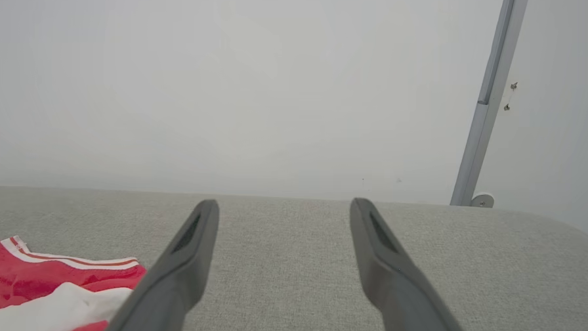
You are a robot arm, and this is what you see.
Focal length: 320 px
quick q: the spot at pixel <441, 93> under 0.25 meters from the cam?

No.

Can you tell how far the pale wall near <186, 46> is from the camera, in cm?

Depth: 52.0 centimeters.

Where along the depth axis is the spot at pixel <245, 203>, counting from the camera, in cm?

Its depth is about 45.5 centimeters.

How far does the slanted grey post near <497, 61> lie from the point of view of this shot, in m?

0.566 meters from the camera.

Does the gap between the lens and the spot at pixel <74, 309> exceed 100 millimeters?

Yes.

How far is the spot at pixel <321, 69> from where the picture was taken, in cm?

That's 53.2 centimeters.

